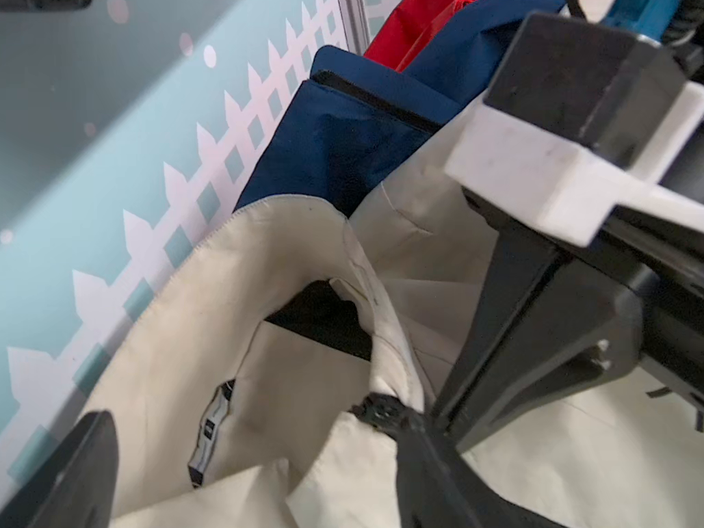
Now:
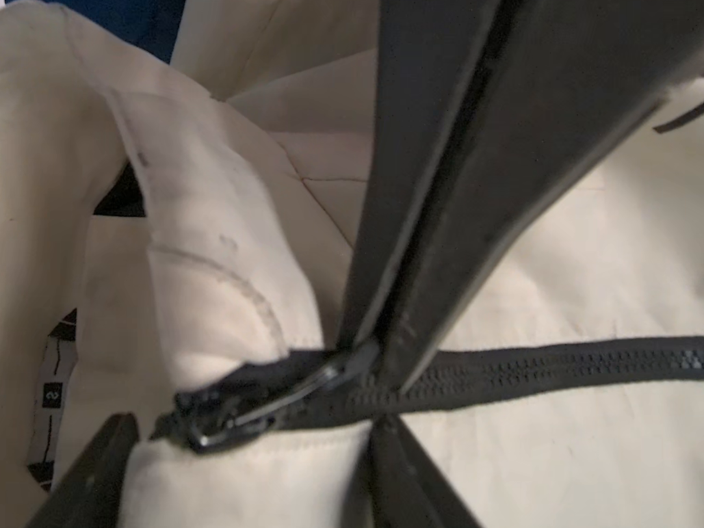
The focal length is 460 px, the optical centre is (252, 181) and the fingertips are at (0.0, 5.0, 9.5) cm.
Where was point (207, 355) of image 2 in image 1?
[386, 383]
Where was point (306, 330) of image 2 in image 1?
[418, 402]
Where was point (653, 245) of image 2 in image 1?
[652, 483]
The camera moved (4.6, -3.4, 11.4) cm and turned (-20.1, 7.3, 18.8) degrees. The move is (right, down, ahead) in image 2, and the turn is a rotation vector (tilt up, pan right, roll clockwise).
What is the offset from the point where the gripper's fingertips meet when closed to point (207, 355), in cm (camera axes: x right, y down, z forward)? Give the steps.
In image 1: (386, 383)
Lens distortion: small
Corrected for the turn = (386, 383) rotated by (20.1, -7.3, -18.8) degrees = (345, 171)
Shift in y = 171 - 355 = -184 px
Pixels from centre = 171 - 181 = -10 px
Depth = (focal length * move down - pixels from centre * move ahead) / shift = (460 * (-3.4) - (-10) * 11.4) / (-184) = (-1564 - (-114)) / (-184) = -1450 / (-184) = 7.9 cm
Right of the camera ≈ -0.8 cm
Down from the camera ≈ 2.8 cm
Offset = (right, down, depth) - fingertips = (-0.8, 2.8, 7.9) - (0.0, 5.0, 9.5) = (-0.8, -2.2, -1.6) cm
Between the fingers? no
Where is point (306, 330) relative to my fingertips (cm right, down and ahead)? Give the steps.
In image 1: (418, 402)
Lens distortion: small, but non-square pixels can throw off triangulation
Estimated depth ≈ 8.6 cm
Right of the camera ≈ 1.0 cm
Down from the camera ≈ 2.6 cm
Offset = (right, down, depth) - fingertips = (1.0, 2.6, 8.6) - (0.0, 5.0, 9.5) = (1.0, -2.4, -0.9) cm
Between the fingers? no
